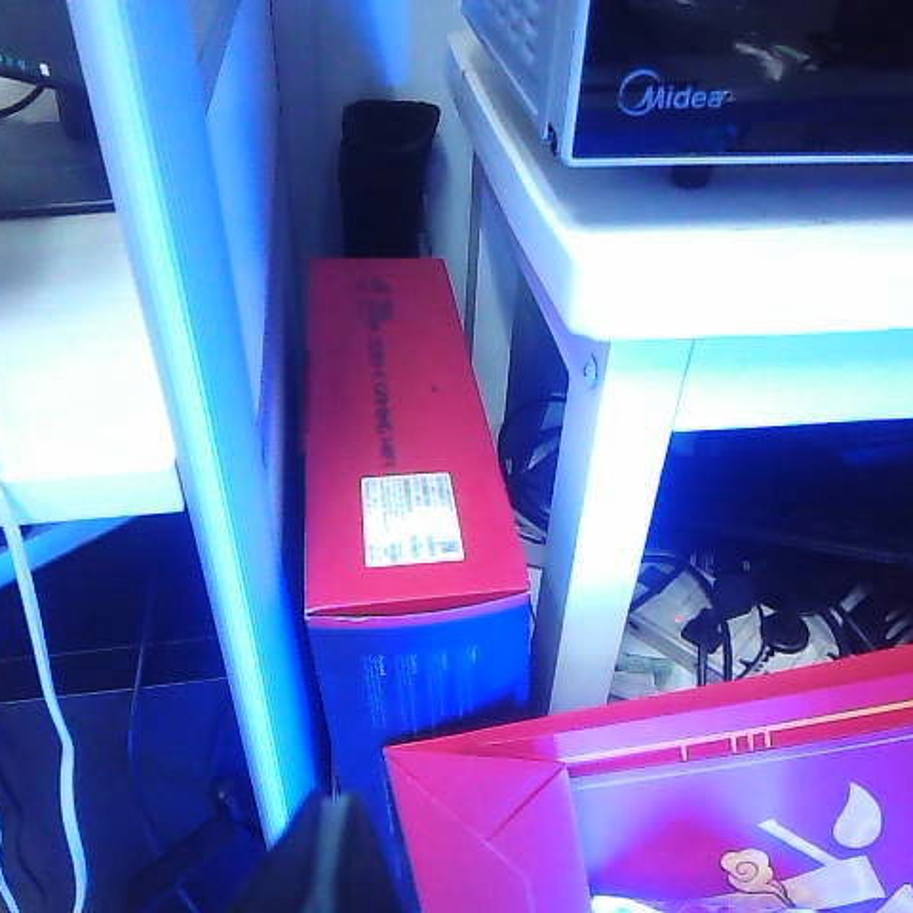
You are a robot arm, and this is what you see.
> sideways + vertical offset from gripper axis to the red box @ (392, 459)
Move the gripper 8 millimeters left and 156 millimeters down.
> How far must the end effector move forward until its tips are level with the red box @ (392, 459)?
360 millimeters ahead.
